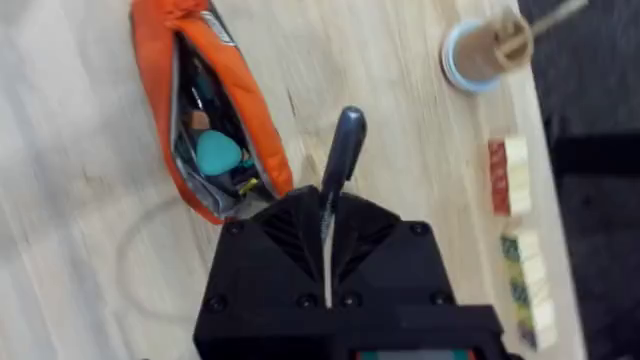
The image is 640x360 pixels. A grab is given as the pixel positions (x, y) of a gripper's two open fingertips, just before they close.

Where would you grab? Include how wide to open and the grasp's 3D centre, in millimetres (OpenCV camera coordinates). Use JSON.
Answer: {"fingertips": [[478, 191], [529, 160]], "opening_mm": 84, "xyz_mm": [224, 1, 456]}

